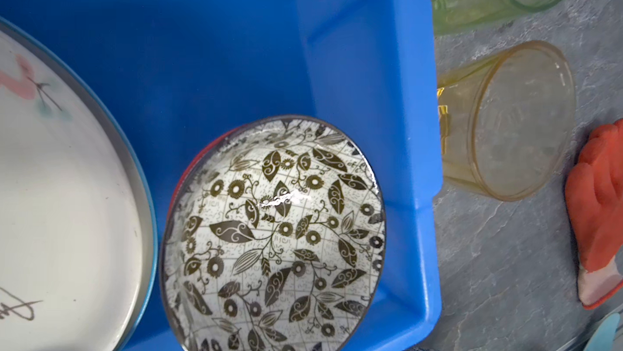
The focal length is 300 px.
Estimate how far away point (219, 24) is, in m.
0.186
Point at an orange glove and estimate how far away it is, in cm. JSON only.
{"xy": [604, 193], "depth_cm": 32.9}
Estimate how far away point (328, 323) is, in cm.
16.3
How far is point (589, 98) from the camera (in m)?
0.319
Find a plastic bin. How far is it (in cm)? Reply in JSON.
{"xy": [203, 48], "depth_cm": 18.5}
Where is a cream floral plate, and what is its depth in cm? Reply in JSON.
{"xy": [273, 246], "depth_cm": 17.8}
